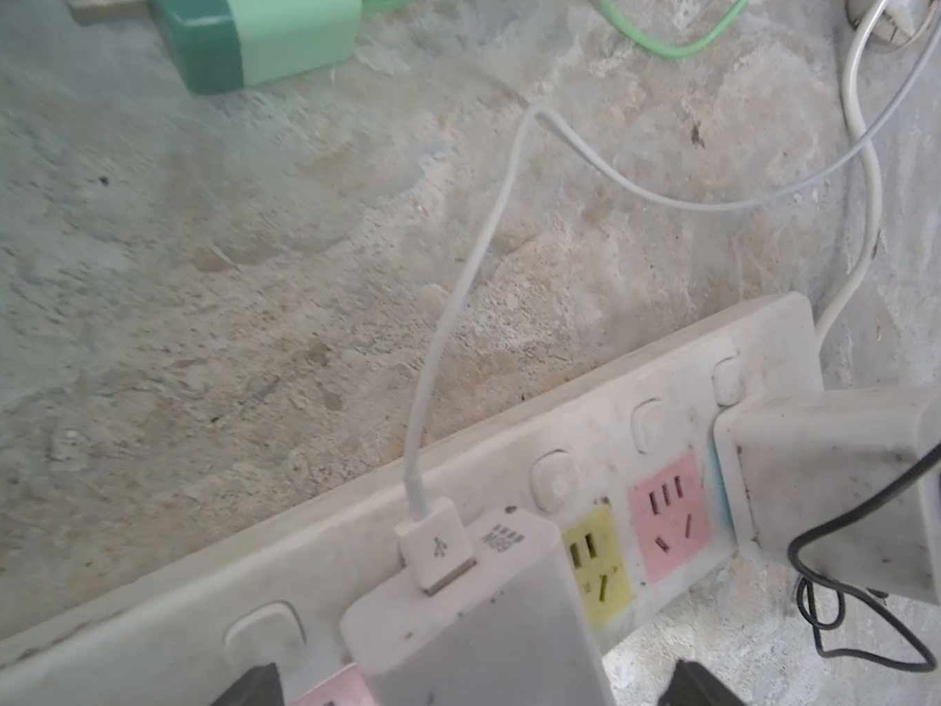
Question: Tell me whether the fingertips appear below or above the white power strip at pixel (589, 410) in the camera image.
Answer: below

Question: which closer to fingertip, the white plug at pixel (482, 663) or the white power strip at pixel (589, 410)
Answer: the white plug

